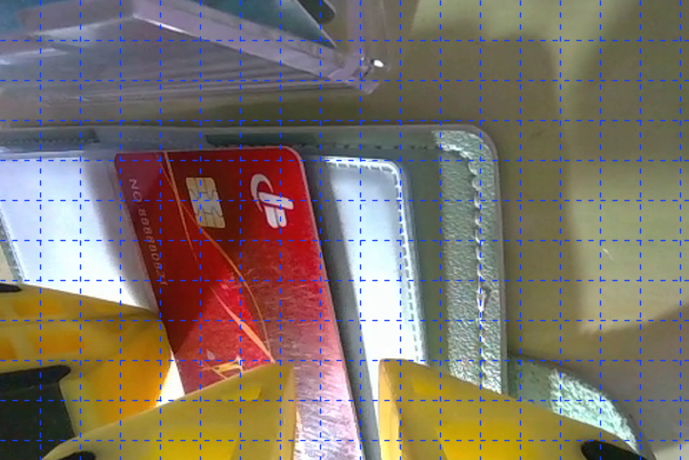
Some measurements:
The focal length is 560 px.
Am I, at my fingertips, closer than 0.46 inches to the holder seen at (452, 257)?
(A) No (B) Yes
A
